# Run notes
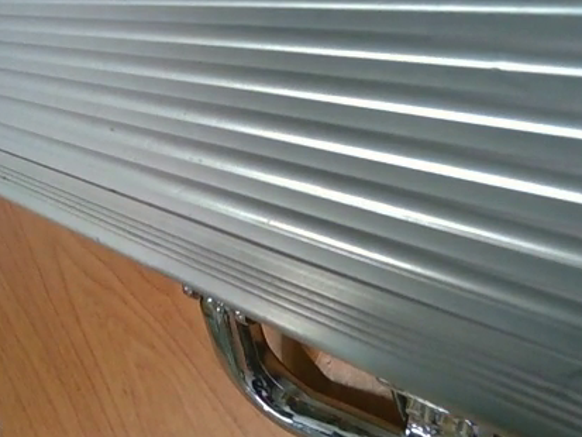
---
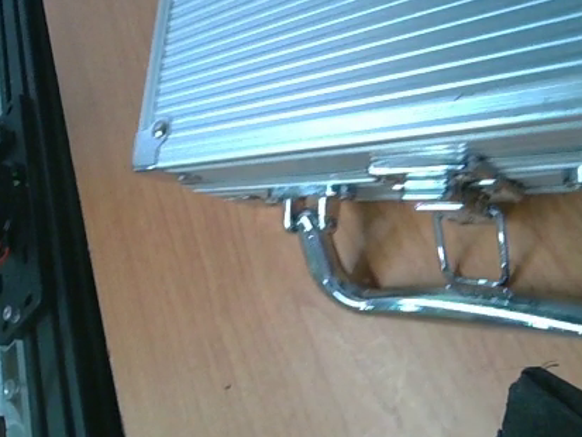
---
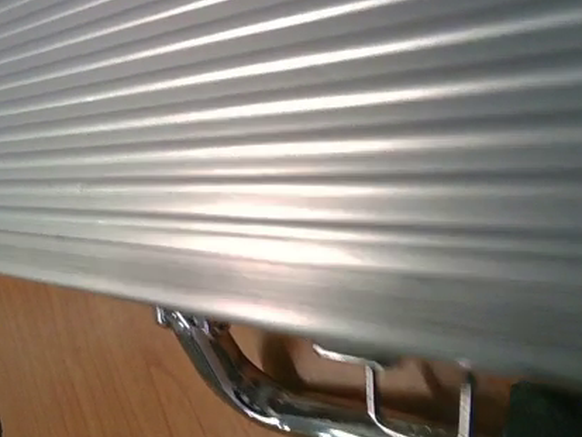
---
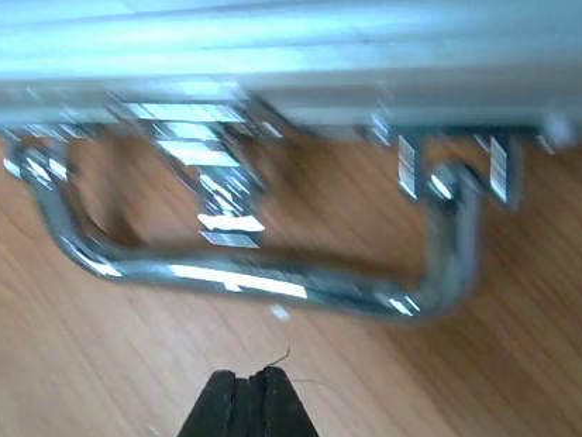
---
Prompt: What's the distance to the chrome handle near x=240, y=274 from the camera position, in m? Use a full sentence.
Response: Looking through the camera, the chrome handle near x=240, y=274 is about 0.131 metres away.

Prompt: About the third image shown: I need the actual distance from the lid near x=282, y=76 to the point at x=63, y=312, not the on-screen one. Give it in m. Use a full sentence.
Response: As the crow flies, the lid near x=282, y=76 to the point at x=63, y=312 is 0.160 metres.

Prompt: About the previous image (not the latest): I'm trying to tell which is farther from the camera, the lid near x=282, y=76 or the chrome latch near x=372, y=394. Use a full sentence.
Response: Of the lid near x=282, y=76 and the chrome latch near x=372, y=394, the more remote from the camera is the chrome latch.

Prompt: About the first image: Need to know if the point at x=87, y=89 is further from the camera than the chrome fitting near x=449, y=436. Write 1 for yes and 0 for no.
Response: 0

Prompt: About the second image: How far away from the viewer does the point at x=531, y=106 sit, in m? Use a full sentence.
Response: Relative to the camera, the point at x=531, y=106 sits at a depth of 0.115 metres.

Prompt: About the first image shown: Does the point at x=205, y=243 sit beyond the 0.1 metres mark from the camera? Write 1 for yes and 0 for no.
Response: 0

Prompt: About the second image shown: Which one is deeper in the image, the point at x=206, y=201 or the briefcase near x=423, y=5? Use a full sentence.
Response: When the briefcase near x=423, y=5 and the point at x=206, y=201 are compared by camera distance, the farther is the point at x=206, y=201.

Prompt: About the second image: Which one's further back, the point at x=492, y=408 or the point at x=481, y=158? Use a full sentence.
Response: Of the pair the point at x=492, y=408 and the point at x=481, y=158, the one farther out is the point at x=492, y=408.

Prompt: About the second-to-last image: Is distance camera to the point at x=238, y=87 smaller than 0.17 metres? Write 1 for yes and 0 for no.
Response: 1

